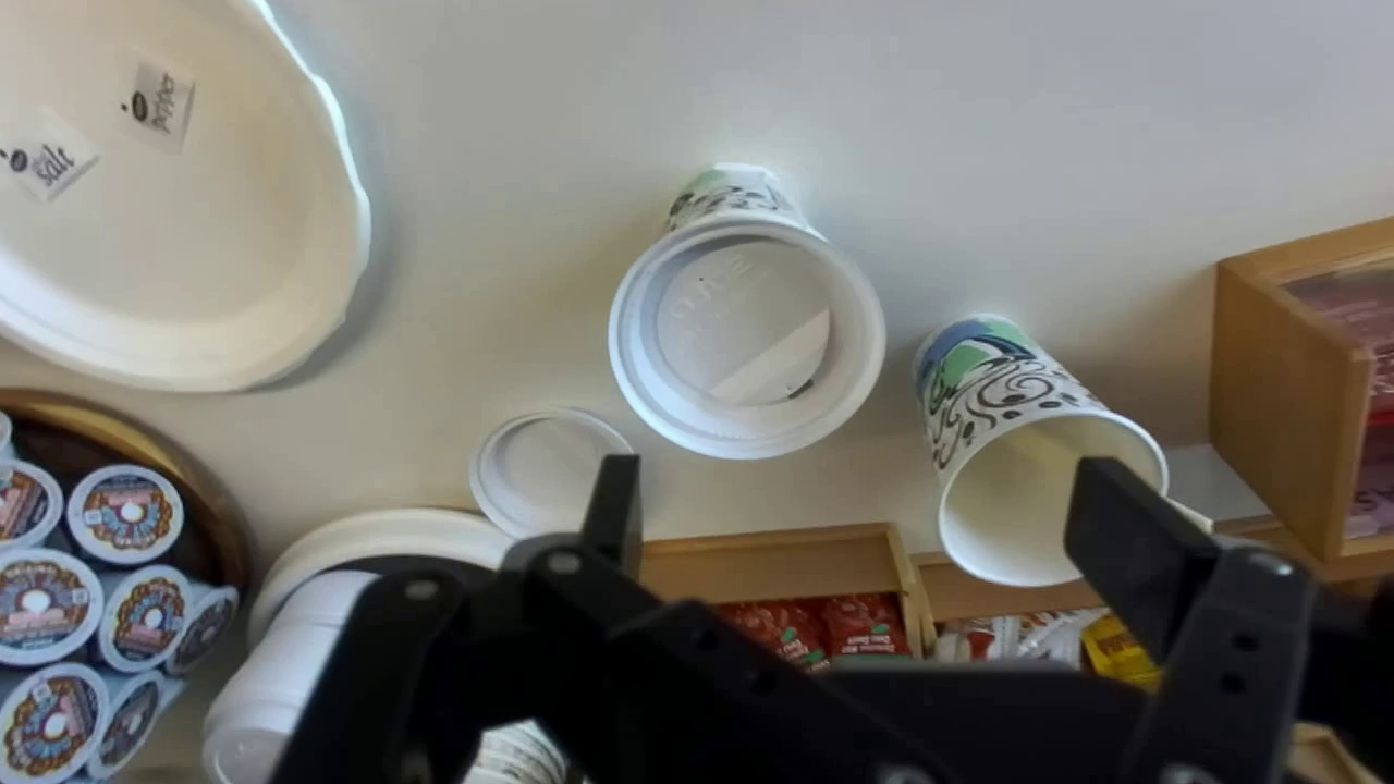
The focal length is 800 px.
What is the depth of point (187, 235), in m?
0.375
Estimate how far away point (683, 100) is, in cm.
34.4
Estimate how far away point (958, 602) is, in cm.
44.0
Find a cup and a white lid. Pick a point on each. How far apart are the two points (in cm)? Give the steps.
Cup: at (1014, 417), depth: about 30.3 cm
White lid: at (535, 466), depth: about 44.1 cm
Offset in the image plane: about 21.3 cm
Depth offset = 44.1 - 30.3 = 13.8 cm
Straight-line distance = sqrt(offset in the image plane^2 + depth offset^2) = sqrt(21.3^2 + 13.8^2) = 25.4 cm
